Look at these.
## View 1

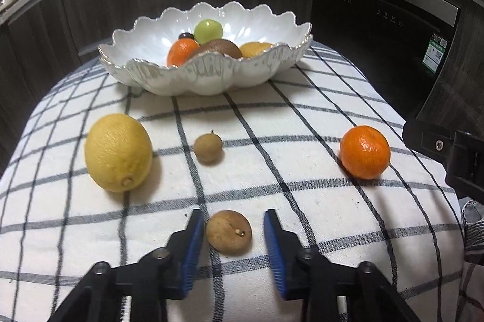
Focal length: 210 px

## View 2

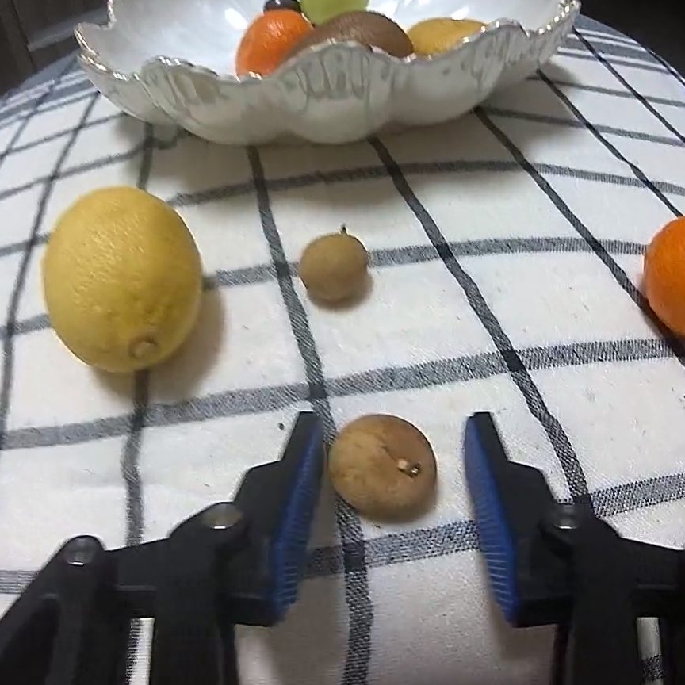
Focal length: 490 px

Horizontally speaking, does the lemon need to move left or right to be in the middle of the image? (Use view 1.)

right

